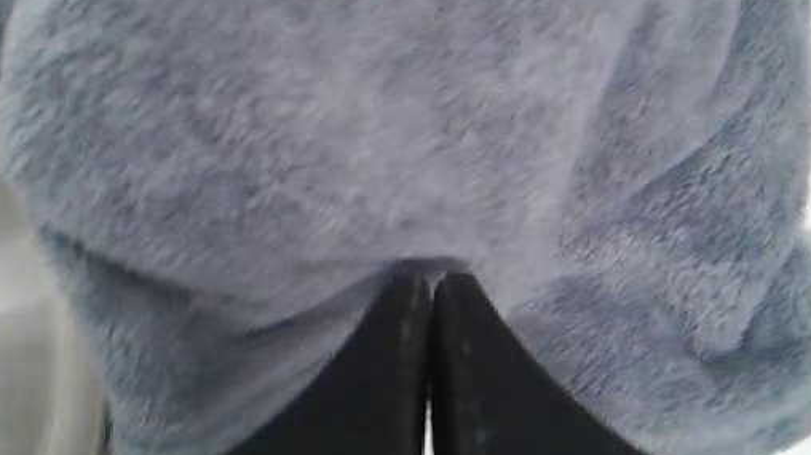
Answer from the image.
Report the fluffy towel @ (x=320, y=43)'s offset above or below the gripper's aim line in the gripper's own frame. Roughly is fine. up by 4 centimeters
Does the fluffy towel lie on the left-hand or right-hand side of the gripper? left
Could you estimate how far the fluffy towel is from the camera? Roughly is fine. 15 centimeters
